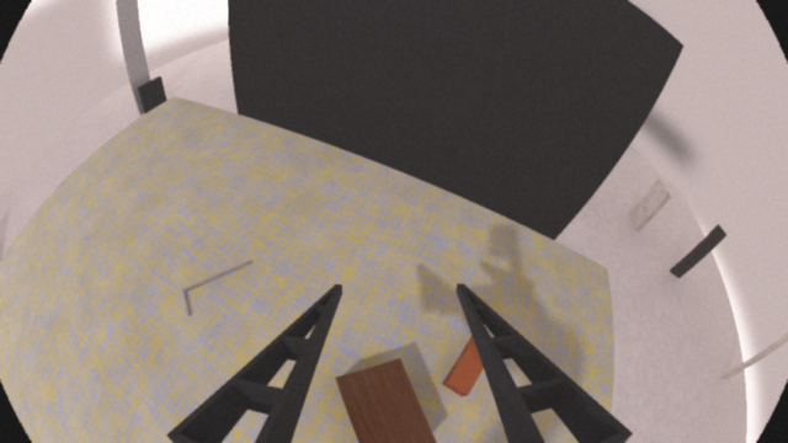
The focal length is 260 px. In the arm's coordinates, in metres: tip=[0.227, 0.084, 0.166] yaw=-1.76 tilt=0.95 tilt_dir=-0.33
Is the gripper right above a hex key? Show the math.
Hex key: pixel (207, 281)
Going straight down, the gripper lands at: (375, 342)
Offset right in the picture: about -0.178 m
Offset up in the picture: about 0.034 m
Picture right, in the arm's axes = (cos(yaw), sin(yaw)) = (cos(-1.76), sin(-1.76)) = (-0.188, -0.982)
Picture up, in the arm's axes = (-sin(yaw), cos(yaw)) = (0.982, -0.188)
Move = offset right * picture right + offset up * picture up = -0.178 * (-0.188, -0.982) + 0.034 * (0.982, -0.188) = (0.067, 0.168) m
Goal = tip + move = (0.227, 0.084) + (0.067, 0.168) = (0.294, 0.252) m
Length of the move = sqrt(0.067^2 + 0.168^2) = 0.181 m
Lined up (within 0.02 m)? 0.181 >= 0.02, so no
